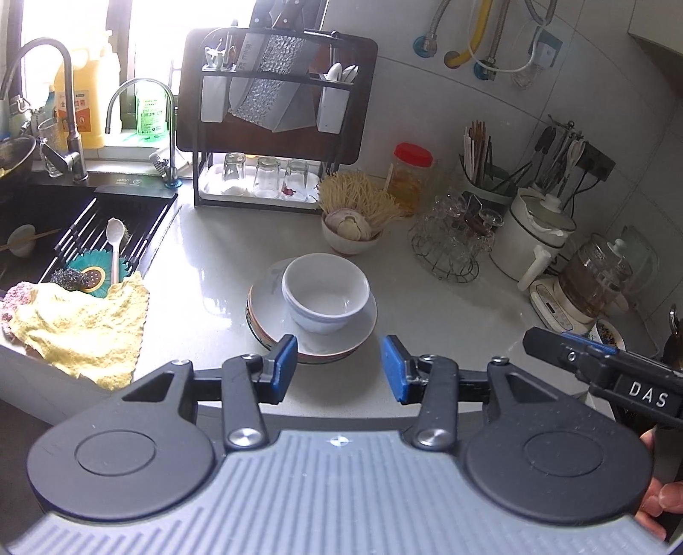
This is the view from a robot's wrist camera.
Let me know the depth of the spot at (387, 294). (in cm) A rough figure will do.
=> 57
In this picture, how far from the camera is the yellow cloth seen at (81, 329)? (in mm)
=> 360
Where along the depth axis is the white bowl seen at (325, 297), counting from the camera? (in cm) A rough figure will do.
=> 50
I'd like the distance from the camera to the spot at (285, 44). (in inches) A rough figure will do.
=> 17
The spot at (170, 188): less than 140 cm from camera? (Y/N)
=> Y.
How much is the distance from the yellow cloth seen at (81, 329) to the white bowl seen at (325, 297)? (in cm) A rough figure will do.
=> 39
